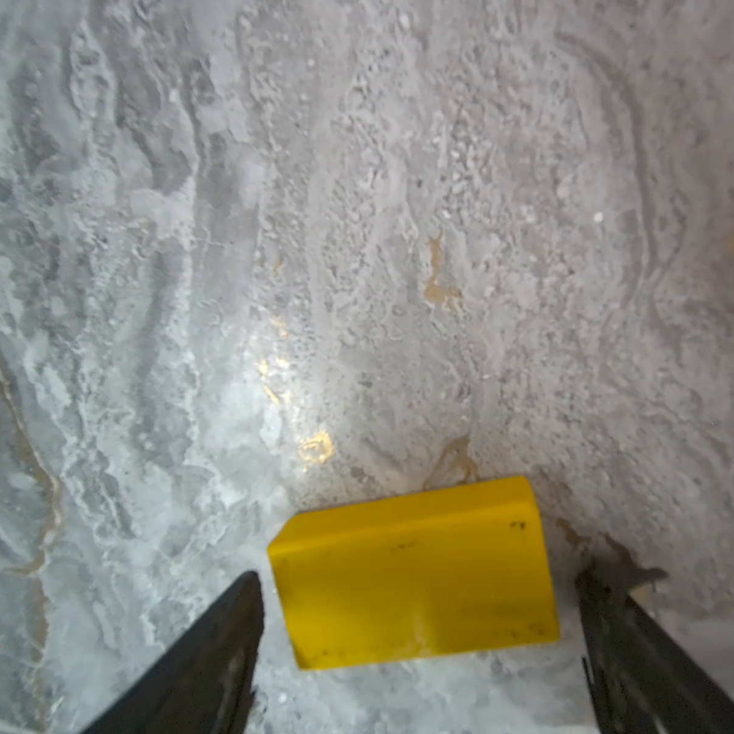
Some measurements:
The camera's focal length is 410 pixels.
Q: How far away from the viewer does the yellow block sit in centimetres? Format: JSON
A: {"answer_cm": 8.5}
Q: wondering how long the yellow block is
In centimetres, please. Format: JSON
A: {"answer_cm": 5.7}
